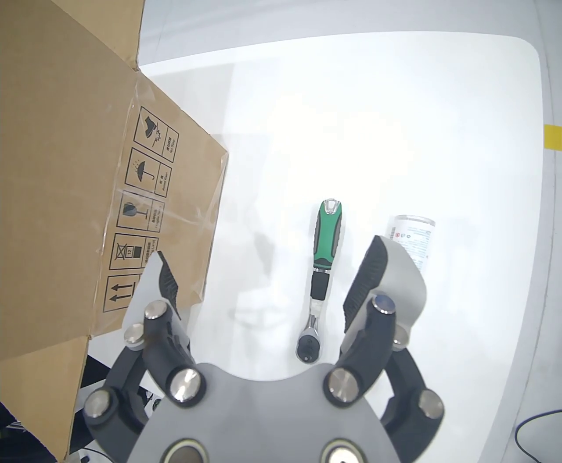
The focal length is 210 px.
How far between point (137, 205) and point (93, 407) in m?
0.17

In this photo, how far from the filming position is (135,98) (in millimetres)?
170

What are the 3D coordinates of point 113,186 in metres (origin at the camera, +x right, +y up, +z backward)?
(-0.135, 0.036, -0.167)

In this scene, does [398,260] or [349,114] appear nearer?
[398,260]

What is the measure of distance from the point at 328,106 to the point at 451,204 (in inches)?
7.82

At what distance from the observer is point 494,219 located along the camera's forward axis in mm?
224

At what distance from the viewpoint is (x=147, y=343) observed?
69 mm

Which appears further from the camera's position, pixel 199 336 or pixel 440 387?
pixel 199 336

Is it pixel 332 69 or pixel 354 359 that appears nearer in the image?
pixel 354 359

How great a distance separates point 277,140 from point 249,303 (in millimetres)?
235

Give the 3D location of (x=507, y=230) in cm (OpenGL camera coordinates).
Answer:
(24.9, 0.1, -22.0)

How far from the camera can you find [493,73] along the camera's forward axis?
0.23m

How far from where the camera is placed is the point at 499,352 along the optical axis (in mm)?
211

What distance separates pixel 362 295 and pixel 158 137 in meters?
0.22

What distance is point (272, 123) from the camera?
1.020 ft

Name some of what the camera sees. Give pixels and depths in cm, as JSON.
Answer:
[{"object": "small white bottle", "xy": [412, 239], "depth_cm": 21.4}, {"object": "green-handled ratchet wrench", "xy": [324, 246], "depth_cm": 25.4}]

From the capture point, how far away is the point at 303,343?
0.791ft

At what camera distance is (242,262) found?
30.6cm
